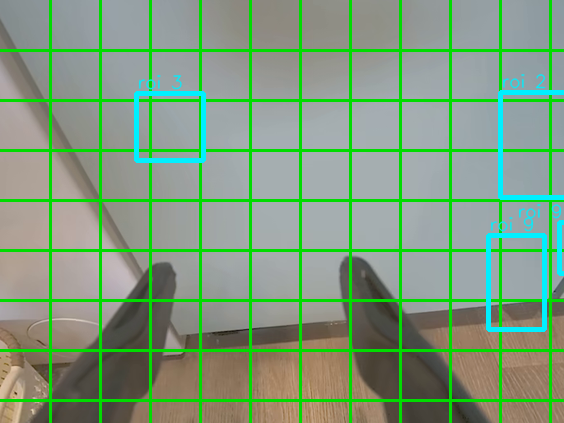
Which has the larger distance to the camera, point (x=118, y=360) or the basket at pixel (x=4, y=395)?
the basket at pixel (x=4, y=395)
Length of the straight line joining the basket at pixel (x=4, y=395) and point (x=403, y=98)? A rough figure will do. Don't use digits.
forty-one centimetres
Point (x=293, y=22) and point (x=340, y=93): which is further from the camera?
point (x=340, y=93)
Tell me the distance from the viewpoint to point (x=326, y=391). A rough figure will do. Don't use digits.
forty-seven centimetres
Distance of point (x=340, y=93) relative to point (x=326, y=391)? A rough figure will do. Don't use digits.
thirty-six centimetres
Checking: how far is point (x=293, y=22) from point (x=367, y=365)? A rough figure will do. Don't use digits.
eighteen centimetres
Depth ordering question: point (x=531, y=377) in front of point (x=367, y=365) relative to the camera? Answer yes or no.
no
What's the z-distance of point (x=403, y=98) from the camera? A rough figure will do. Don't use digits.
twenty-five centimetres
